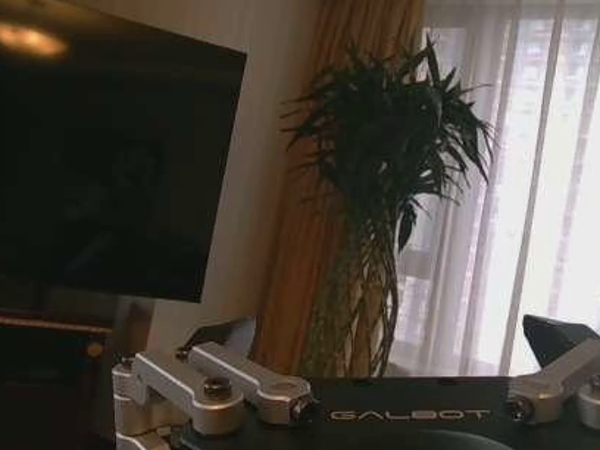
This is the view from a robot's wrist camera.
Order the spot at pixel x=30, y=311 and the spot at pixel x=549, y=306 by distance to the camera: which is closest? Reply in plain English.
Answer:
Should be the spot at pixel x=30, y=311.
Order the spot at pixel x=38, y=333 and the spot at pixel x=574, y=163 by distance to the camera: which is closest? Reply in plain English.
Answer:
Should be the spot at pixel x=38, y=333.
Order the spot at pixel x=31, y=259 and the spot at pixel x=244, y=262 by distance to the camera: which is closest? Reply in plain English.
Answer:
Should be the spot at pixel x=31, y=259.
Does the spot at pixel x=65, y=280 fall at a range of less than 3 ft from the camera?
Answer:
no
